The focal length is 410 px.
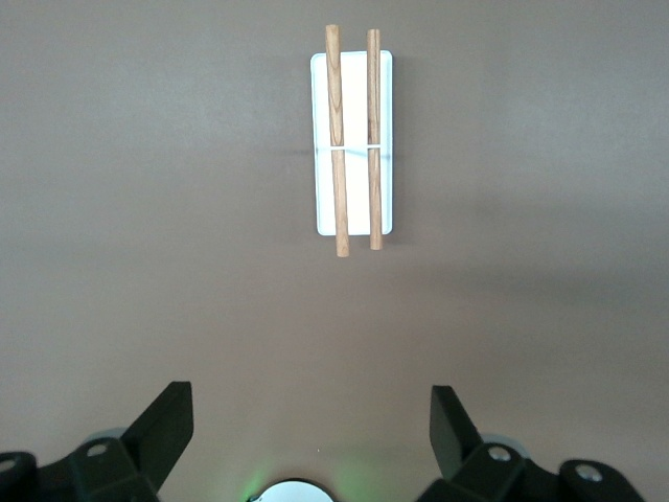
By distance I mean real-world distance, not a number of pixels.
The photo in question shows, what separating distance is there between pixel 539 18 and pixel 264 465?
0.788 metres

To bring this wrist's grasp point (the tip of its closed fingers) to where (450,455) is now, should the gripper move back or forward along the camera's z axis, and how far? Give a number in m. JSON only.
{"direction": "back", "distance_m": 0.039}

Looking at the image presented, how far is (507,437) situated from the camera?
659 mm

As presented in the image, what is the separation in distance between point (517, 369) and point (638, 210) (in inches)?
11.27

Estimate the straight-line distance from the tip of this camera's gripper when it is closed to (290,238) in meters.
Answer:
0.443

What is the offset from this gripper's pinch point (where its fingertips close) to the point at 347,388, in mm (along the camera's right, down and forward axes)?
(26, 151, 486)

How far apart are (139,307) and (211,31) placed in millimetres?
416

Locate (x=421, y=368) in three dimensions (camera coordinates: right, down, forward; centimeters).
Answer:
(13.2, 17.8, 63.6)

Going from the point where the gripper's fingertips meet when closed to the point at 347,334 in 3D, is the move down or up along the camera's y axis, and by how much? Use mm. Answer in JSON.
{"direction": "down", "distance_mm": 59}

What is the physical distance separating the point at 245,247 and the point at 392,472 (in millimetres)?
454

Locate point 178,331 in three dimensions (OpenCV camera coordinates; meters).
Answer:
(-0.252, 0.119, 0.638)

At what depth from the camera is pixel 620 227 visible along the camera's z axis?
56.8 cm

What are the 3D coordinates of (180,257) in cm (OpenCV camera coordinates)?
(-23.7, 0.3, 60.8)

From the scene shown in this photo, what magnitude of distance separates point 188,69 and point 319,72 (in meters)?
0.178

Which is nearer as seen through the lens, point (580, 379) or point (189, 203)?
point (189, 203)

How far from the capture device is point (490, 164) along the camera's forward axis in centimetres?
55.6

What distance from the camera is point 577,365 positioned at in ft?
2.044

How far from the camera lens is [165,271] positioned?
2.017 ft

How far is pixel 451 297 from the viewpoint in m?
0.605

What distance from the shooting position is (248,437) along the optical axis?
0.682 metres

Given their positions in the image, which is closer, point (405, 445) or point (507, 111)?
point (507, 111)

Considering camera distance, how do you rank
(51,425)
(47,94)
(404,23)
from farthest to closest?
(51,425), (47,94), (404,23)

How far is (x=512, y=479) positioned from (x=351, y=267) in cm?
50.6

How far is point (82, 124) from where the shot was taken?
0.566 m

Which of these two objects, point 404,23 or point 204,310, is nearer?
point 404,23

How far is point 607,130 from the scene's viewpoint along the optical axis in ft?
1.764

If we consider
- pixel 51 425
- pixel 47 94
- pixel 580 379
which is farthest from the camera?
pixel 51 425
